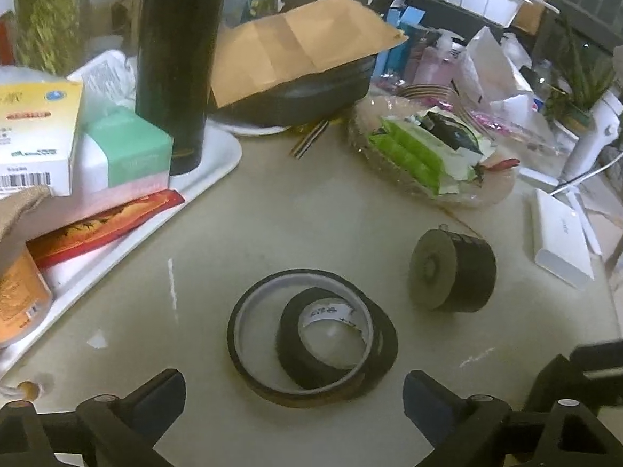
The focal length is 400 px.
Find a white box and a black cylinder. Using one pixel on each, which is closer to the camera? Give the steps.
White box: at (562, 244), depth ≈ 36.7 cm
Black cylinder: at (453, 277), depth ≈ 24.6 cm
Compare the depths: 24.6 < 36.7
Closer: black cylinder
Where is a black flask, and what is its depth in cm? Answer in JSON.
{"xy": [183, 52], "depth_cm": 25.9}
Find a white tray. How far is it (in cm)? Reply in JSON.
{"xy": [213, 169], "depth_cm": 32.4}
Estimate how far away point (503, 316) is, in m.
0.301
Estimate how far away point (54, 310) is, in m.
0.196
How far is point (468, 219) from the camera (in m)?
0.389
